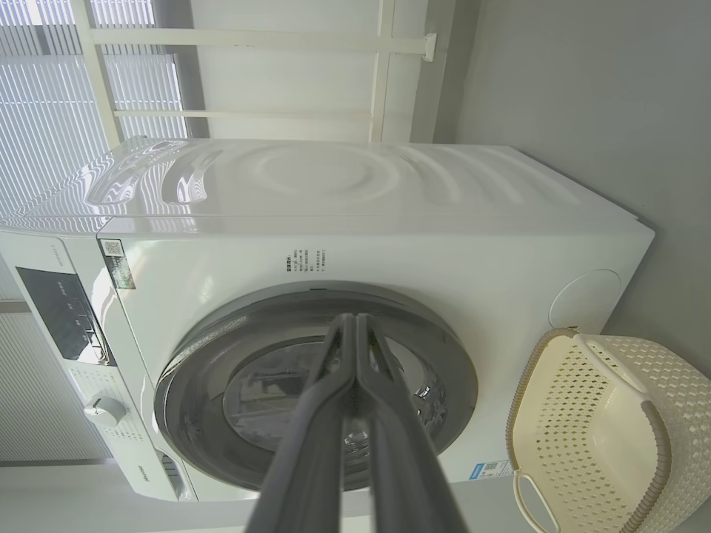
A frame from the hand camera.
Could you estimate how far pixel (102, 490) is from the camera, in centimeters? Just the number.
197.9
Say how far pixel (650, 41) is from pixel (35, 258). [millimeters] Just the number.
880
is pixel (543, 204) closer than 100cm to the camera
Yes
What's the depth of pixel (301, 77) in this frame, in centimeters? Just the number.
125.7
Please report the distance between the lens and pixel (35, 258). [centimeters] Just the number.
43.2
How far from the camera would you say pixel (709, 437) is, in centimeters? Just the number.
36.0
